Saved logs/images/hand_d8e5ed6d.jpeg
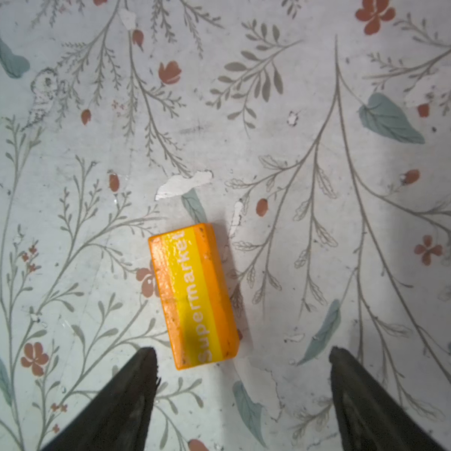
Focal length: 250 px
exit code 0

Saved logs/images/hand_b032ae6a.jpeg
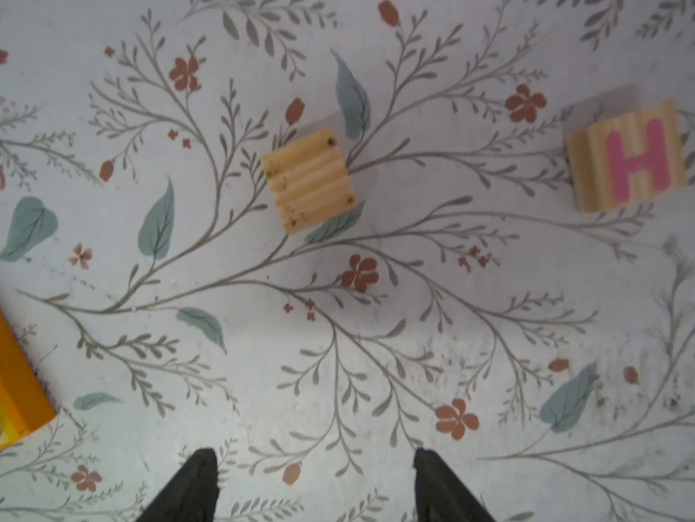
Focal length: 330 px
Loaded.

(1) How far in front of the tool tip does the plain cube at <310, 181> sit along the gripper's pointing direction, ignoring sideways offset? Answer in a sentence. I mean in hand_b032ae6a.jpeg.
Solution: Along the tool axis, the plain cube at <310, 181> sits beyond the tool tip by 6.5 cm.
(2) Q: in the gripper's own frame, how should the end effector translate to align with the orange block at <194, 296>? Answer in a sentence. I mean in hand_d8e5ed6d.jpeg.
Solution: For the TCP to aim directly at the orange block at <194, 296>, the required in-plane correction is 2.1 cm to the left and 0.7 cm up.
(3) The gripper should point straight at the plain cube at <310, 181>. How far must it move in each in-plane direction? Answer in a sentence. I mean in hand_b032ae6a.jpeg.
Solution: You point straight at the plain cube at <310, 181> after moving 0.1 cm to the left and 6.4 cm up.
